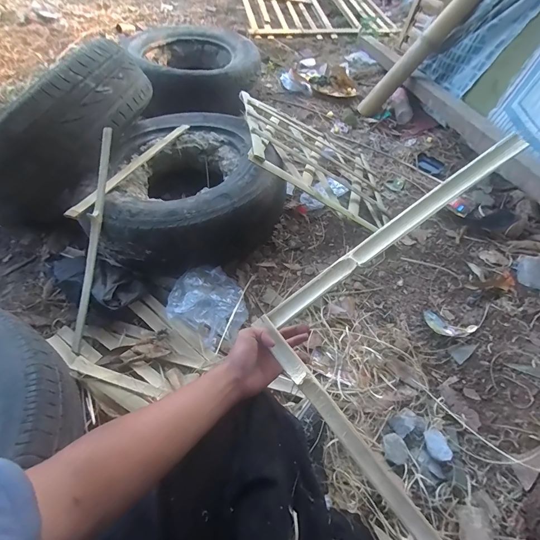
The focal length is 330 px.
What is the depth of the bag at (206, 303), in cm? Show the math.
Edge pixels: (177, 279), (240, 328)
Physical size ≈ 18.6 cm
Size in the image = sqrt((240 - 177)^2 + (328 - 279)^2) = 80 px
Depth = focal length * physical size / size in the image = 330 * 18.6 / 80 = 76.7 cm
